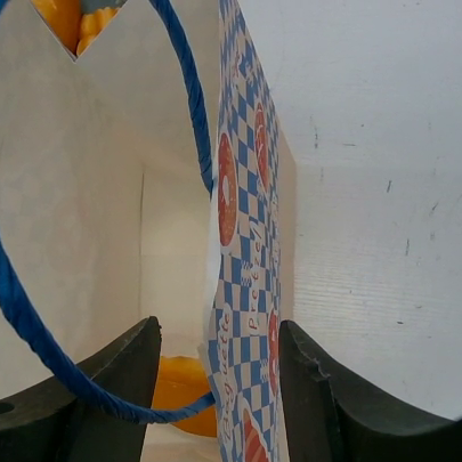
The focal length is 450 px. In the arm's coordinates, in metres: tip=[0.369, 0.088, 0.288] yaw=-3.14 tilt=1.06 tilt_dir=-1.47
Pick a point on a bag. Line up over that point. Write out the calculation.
Bag: at (115, 238)
Spot straight below the gripper: (217, 330)
Error right in the image ≈ -0.116 m
Error up in the image ≈ 0.078 m
Image right, in the arm's axes = (cos(yaw), sin(yaw)) = (cos(-3.14), sin(-3.14)) = (-1.000, -0.002)
Image up, in the arm's axes = (-sin(yaw), cos(yaw)) = (0.002, -1.000)
Move = error right × image right + error up × image up = -0.116 × (-1.000, -0.002) + 0.078 × (0.002, -1.000) = (0.116, -0.078) m
New position = tip + move = (0.369, 0.088) + (0.116, -0.078) = (0.485, 0.010) m
Length of the move = √(0.116² + (-0.078)²) = 0.140 m
Lined up before moving (within 0.02 m)? 0.140 ≥ 0.02, so no
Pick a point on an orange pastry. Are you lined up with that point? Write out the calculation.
Orange pastry: at (186, 373)
Spot straight below the gripper: (217, 330)
Error right in the image ≈ -0.079 m
Error up in the image ≈ -0.026 m
Image right, in the arm's axes = (cos(yaw), sin(yaw)) = (cos(-3.14), sin(-3.14)) = (-1.000, -0.002)
Image up, in the arm's axes = (-sin(yaw), cos(yaw)) = (0.002, -1.000)
Move = error right × image right + error up × image up = -0.079 × (-1.000, -0.002) + (-0.026) × (0.002, -1.000) = (0.079, 0.026) m
New position = tip + move = (0.369, 0.088) + (0.079, 0.026) = (0.448, 0.114) m
Length of the move = √(0.079² + 0.026²) = 0.083 m
Lined up (within 0.02 m)? 0.083 ≥ 0.02, so no
